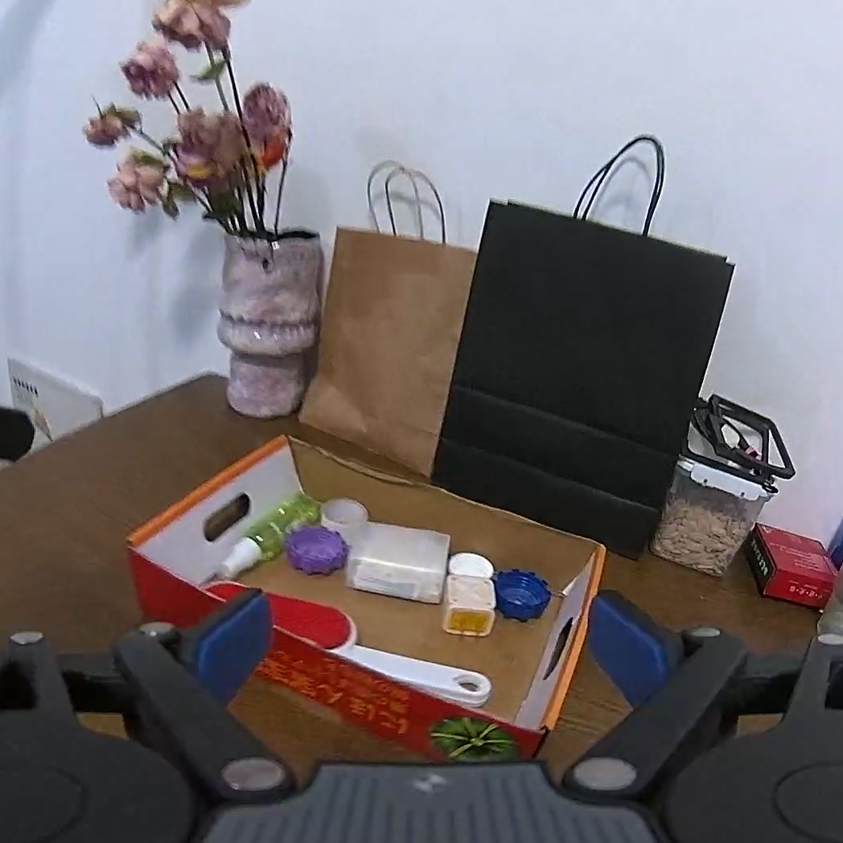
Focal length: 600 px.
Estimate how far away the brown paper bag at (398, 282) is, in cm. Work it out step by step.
Real size ≈ 34.6 cm
Edge pixels: (365, 447), (421, 174)
Size in pixels = √((421 − 365)² + (447 − 174)²) = 279 px
Distance = focal length × real size / size in pixels = 600 × 34.6 / 279 = 74.4 cm
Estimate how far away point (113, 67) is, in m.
0.78
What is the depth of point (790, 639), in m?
0.52
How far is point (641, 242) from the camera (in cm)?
50.9
